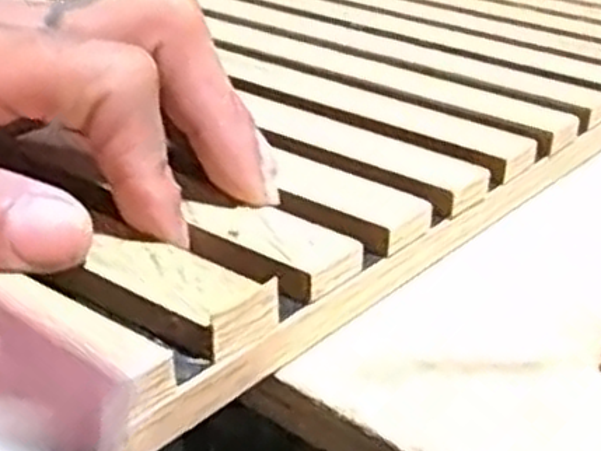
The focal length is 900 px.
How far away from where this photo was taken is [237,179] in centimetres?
24.0

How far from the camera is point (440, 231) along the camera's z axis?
255mm

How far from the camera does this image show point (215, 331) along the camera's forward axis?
193 mm

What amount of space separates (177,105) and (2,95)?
4.3cm

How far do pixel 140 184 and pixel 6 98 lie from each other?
1.34 inches

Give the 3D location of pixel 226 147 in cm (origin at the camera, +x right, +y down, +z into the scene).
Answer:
(-1.9, -2.0, 23.7)

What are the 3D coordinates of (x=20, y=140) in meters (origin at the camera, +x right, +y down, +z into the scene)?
(-0.066, -0.020, 0.225)

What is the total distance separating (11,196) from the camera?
211mm

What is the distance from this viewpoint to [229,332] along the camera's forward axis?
0.196m

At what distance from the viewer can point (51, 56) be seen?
21.1 centimetres

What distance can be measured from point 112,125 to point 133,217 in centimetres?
2.3

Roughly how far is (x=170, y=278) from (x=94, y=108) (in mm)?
42

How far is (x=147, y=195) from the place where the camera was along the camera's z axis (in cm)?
22.0

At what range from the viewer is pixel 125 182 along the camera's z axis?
0.220 metres

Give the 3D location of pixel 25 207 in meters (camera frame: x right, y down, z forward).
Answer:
(-0.061, -0.004, 0.211)

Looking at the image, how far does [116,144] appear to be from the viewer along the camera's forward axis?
0.708 ft
